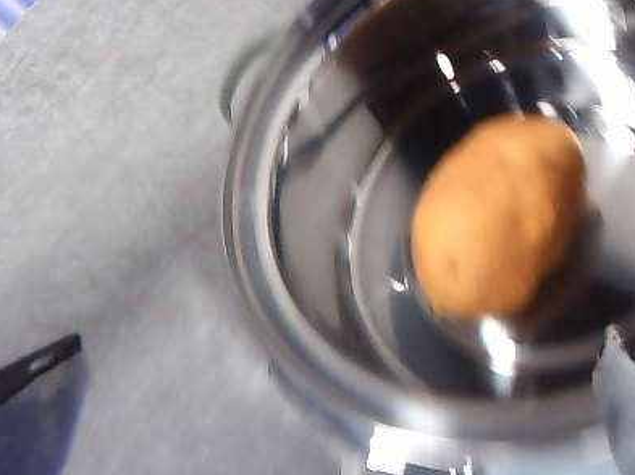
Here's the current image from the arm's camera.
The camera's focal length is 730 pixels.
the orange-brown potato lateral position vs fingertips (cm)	6.1 right
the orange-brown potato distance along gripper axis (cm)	15.4
